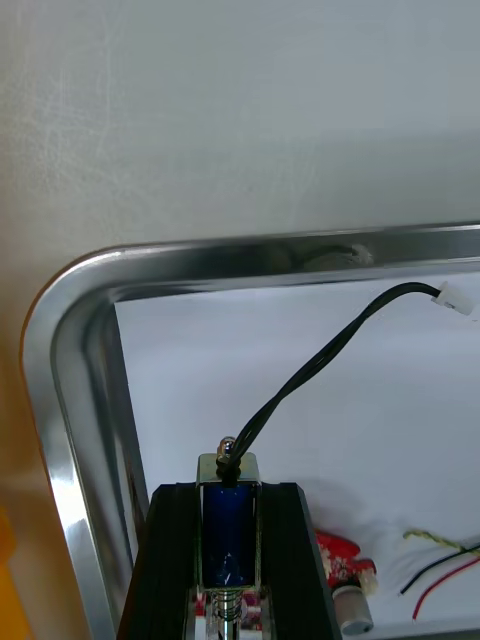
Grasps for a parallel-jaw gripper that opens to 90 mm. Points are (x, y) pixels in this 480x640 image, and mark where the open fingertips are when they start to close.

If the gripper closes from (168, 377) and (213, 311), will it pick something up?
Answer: No

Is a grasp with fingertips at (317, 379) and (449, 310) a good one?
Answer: No

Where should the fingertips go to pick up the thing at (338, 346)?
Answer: [[221, 327], [282, 443]]

